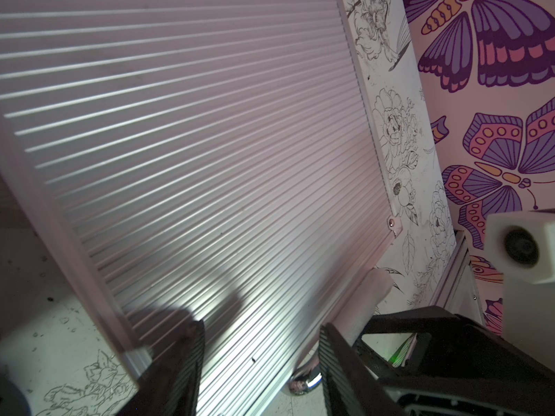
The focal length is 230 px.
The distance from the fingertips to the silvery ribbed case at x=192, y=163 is 2.9 inches.
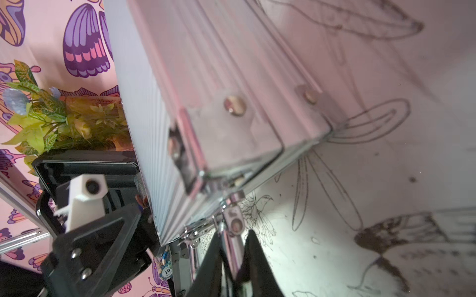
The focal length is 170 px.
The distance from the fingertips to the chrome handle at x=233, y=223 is 1.3 inches.
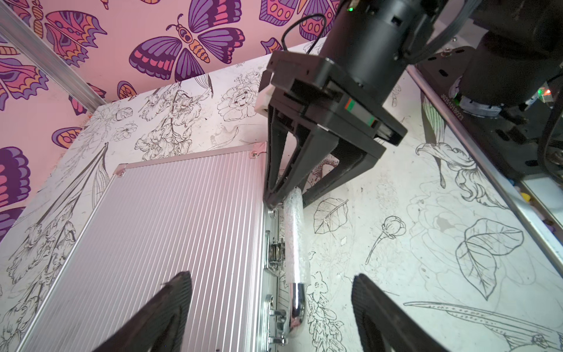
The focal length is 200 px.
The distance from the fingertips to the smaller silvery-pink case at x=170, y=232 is 5.0 inches.
